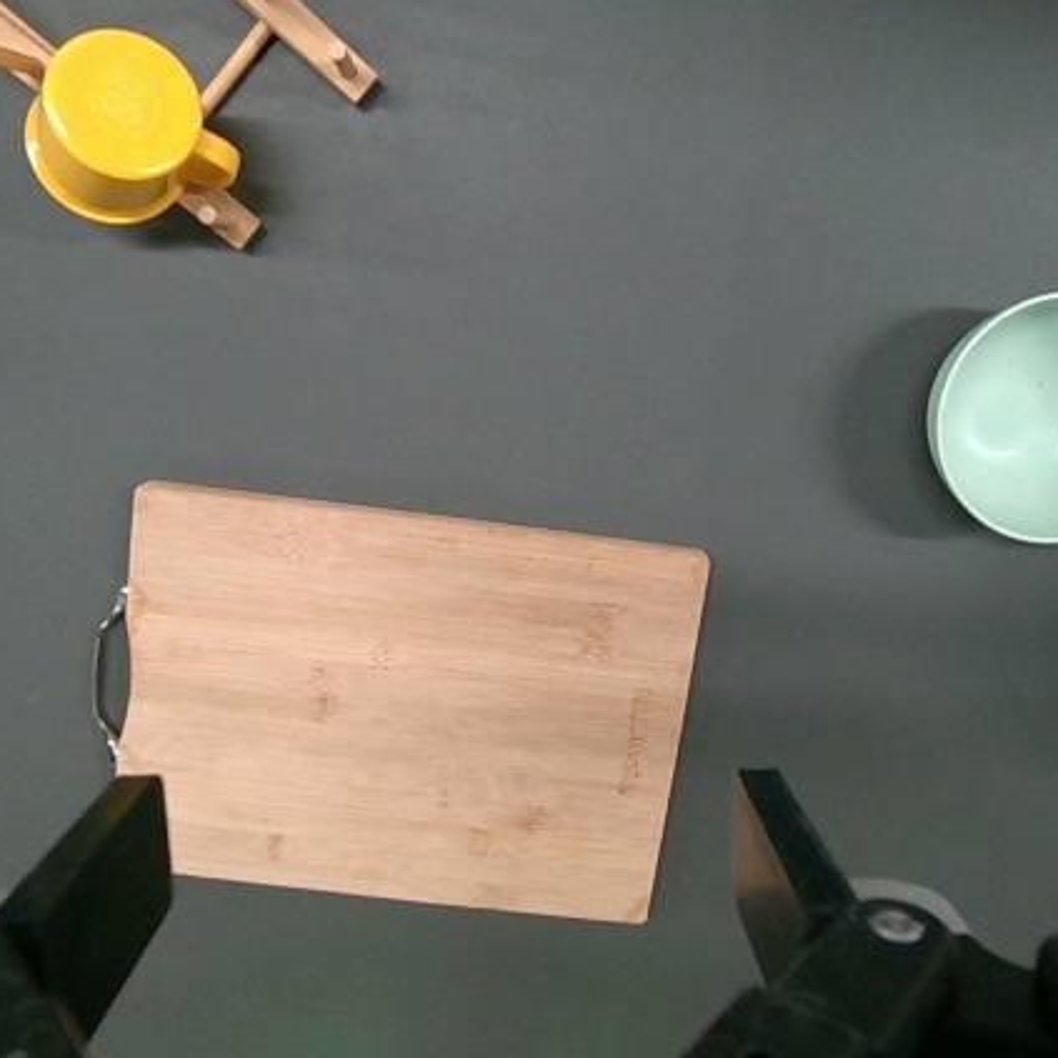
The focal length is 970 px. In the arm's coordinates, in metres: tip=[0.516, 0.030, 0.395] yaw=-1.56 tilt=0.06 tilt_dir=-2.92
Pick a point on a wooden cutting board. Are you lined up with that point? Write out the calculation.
Wooden cutting board: pixel (398, 706)
Where the gripper would land: (490, 476)
Error right in the picture ≈ -0.056 m
Error up in the picture ≈ -0.134 m
Picture right, in the arm's axes = (cos(yaw), sin(yaw)) = (cos(-1.56), sin(-1.56)) = (0.011, -1.000)
Picture up, in the arm's axes = (-sin(yaw), cos(yaw)) = (1.000, 0.011)
Move = error right · picture right + error up · picture up = -0.056 · (0.011, -1.000) + (-0.134) · (1.000, 0.011) = (-0.135, 0.055) m
New position = tip + move = (0.516, 0.030) + (-0.135, 0.055) = (0.381, 0.085) m
Distance to move = √((-0.135)² + 0.055²) = 0.146 m
Lined up (within 0.02 m)? 0.146 ≥ 0.02, so no
